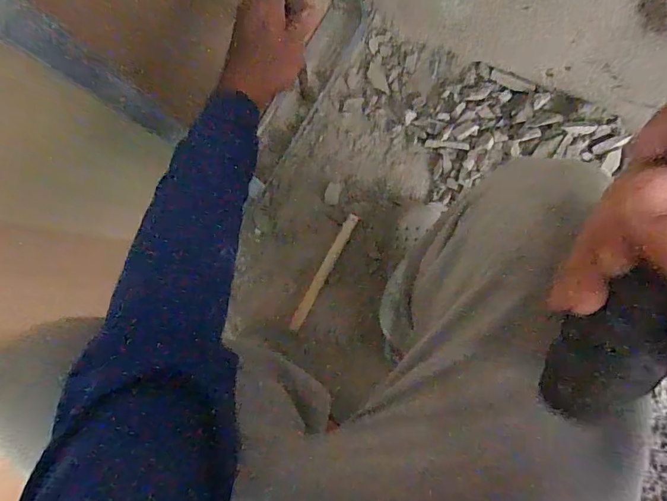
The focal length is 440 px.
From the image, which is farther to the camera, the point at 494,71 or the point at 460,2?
the point at 494,71

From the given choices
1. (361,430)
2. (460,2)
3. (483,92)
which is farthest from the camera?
(483,92)

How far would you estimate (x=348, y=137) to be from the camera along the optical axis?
809 millimetres

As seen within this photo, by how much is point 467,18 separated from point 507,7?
0.213ft

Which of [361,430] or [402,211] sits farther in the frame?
[402,211]

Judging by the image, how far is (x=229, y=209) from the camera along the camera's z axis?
40.1cm

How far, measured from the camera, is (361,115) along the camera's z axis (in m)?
0.82

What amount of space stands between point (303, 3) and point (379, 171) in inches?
15.07

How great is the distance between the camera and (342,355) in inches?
31.55

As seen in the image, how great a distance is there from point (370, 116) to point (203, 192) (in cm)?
50.4

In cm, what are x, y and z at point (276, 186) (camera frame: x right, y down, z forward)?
(-10.9, -12.1, 82.8)

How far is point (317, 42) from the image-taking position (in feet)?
2.67

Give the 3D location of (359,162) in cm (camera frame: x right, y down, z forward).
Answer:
(4.7, -16.2, 79.9)

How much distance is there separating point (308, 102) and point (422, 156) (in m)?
0.24

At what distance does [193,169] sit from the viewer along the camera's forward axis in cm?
39.2

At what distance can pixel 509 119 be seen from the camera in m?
0.75

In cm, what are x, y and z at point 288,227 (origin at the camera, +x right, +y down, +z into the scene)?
(-8.5, -4.3, 82.3)

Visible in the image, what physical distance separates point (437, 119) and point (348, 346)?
17.52 inches

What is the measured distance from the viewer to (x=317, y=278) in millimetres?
804

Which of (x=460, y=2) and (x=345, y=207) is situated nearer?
(x=460, y=2)

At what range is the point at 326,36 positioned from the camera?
0.81m

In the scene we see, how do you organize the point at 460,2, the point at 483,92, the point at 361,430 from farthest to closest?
the point at 483,92 > the point at 460,2 > the point at 361,430

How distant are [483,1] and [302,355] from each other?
63.1 centimetres
